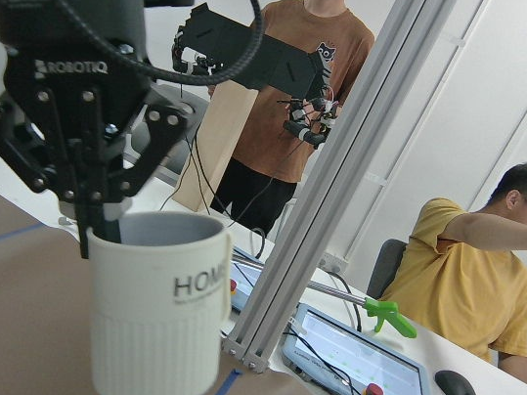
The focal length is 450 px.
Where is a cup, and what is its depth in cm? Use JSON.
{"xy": [159, 282], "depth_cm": 26.1}
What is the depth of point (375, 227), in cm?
248.6
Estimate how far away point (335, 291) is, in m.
1.049
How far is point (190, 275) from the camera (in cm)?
26.7
